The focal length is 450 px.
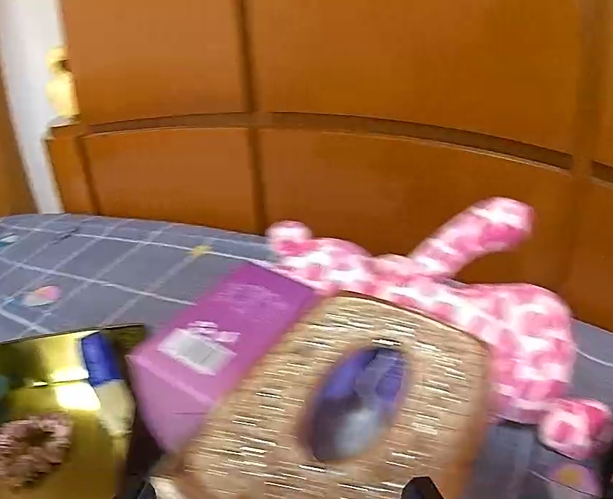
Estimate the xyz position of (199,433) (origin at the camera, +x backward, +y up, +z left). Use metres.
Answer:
(-0.174, -0.078, 0.046)

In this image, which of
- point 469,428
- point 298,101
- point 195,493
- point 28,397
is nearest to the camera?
point 195,493

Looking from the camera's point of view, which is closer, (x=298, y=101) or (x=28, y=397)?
(x=28, y=397)

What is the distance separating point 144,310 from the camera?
452mm

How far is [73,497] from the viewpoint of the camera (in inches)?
9.51

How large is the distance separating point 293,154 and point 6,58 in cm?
181.6

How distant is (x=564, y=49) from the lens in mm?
346

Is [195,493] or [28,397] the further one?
[28,397]

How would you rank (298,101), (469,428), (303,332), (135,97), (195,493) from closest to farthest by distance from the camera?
(195,493), (469,428), (303,332), (298,101), (135,97)

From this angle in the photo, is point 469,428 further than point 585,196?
No

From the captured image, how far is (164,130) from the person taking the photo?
24.84 inches

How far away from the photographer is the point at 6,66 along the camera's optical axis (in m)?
1.557

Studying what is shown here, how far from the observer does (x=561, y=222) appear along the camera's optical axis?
0.418 meters

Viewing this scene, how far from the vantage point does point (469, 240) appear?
0.989 ft

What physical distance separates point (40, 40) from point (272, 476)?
1.875m

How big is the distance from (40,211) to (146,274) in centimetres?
180.1

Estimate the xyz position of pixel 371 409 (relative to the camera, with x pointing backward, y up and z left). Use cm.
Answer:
(-18.9, -7.1, -3.0)

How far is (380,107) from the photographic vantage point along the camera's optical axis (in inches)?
18.56

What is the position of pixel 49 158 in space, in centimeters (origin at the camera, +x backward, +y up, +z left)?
(-82.9, 22.6, 53.7)

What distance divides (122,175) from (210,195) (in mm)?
198

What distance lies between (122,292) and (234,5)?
38.2 cm

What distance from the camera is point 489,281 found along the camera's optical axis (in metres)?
0.486

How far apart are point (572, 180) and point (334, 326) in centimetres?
32.9
